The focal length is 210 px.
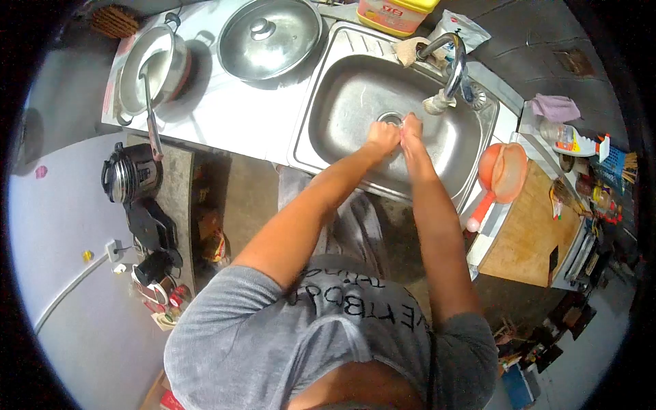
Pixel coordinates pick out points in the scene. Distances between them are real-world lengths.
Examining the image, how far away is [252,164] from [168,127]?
81.2cm

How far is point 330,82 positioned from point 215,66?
1.129ft

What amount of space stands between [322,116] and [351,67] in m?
0.180

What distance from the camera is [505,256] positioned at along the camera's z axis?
0.572 metres

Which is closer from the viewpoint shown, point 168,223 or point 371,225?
point 371,225

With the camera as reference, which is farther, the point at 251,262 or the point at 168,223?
the point at 168,223

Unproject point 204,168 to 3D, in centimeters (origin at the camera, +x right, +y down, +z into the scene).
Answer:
(-81.4, -24.0, 116.8)

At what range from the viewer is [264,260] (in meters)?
0.209

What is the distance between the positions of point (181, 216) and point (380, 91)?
1056 mm

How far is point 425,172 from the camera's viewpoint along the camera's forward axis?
1.293 ft

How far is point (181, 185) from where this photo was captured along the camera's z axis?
0.828 m

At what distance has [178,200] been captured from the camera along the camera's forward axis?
85.7cm

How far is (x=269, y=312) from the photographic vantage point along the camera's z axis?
16.9 cm

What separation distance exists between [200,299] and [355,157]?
13.15 inches

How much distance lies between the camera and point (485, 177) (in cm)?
46.5

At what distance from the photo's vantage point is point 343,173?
0.346 meters

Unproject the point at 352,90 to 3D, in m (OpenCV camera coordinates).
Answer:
(0.066, -0.349, 0.568)

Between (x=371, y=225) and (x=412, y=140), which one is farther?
(x=371, y=225)

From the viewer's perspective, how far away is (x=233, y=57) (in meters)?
0.414

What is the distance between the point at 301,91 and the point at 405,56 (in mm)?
269

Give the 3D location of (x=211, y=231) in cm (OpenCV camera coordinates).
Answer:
(-88.0, 19.4, 137.4)

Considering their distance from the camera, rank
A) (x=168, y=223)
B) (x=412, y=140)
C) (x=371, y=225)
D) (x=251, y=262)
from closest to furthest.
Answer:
1. (x=251, y=262)
2. (x=412, y=140)
3. (x=371, y=225)
4. (x=168, y=223)

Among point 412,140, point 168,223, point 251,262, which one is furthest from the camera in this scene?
point 168,223
